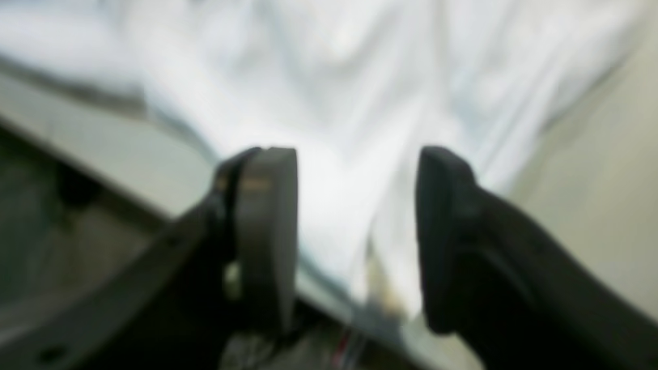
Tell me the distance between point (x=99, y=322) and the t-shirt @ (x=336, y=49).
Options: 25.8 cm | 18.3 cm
18.3 cm
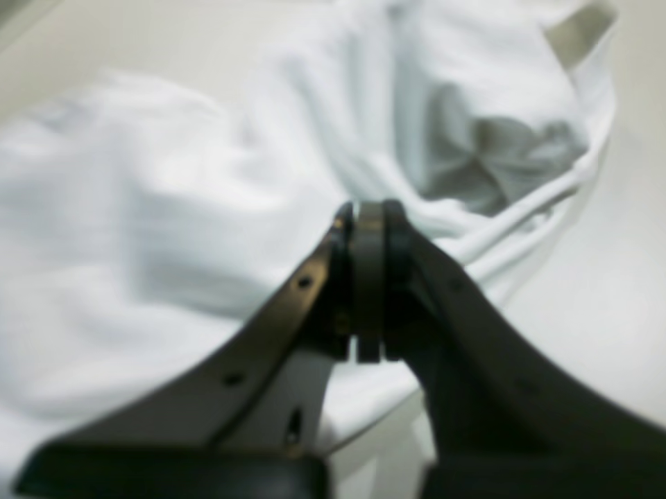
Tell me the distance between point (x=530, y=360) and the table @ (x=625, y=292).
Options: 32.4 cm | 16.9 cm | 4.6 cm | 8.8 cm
16.9 cm
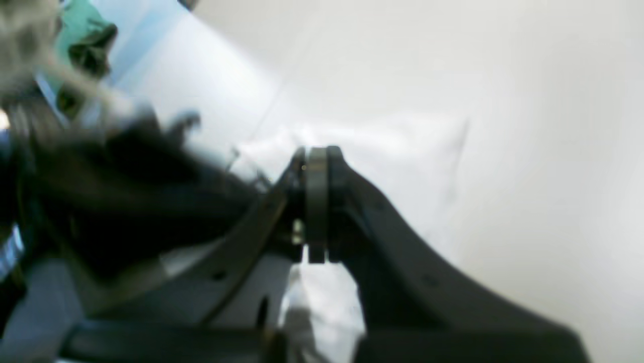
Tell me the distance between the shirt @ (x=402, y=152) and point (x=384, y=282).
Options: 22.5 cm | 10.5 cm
22.5 cm
